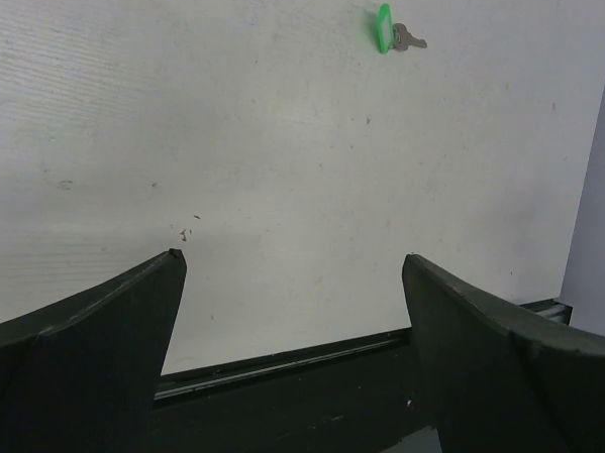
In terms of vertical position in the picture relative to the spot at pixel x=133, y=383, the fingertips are further up.
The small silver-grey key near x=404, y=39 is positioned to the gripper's right.
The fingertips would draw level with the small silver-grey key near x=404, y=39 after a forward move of 294 millimetres.
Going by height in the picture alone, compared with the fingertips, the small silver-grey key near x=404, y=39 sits higher.
